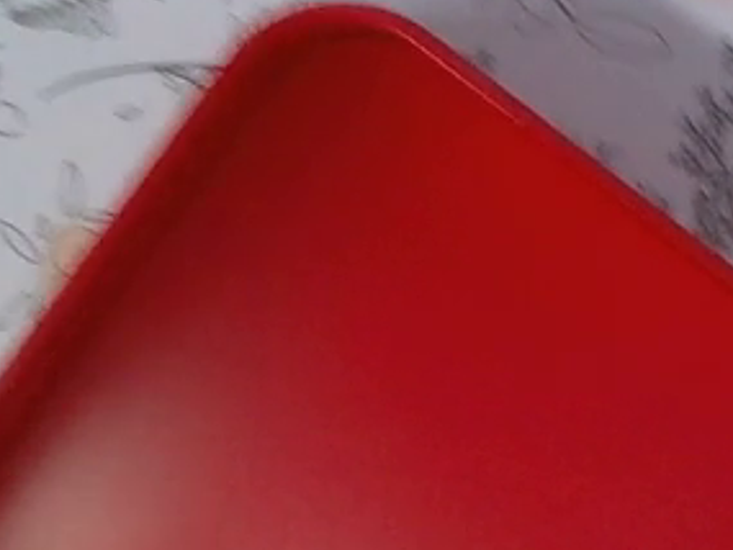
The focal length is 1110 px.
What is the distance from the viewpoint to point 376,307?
22.9cm

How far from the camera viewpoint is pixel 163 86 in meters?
0.230

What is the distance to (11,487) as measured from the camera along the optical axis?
0.238m

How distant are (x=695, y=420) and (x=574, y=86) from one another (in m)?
0.075

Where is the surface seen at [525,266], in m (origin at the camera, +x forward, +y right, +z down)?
(0.226, 0.033, -0.002)

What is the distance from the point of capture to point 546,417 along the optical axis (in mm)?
229

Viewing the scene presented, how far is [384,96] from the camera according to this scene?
224 millimetres

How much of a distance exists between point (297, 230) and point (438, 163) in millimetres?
31

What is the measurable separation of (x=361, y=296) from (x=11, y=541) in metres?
0.087

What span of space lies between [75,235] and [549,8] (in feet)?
0.344

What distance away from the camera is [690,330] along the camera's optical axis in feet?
0.737

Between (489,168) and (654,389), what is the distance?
0.058m

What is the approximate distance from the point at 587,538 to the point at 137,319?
0.339 feet

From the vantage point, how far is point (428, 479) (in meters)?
0.233

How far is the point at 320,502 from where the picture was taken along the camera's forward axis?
0.235 meters

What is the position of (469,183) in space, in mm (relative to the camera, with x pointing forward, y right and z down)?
(225, 22, -18)

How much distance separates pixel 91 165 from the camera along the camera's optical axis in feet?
0.763

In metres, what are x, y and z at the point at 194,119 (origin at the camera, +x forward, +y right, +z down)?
(0.178, -0.025, -0.024)
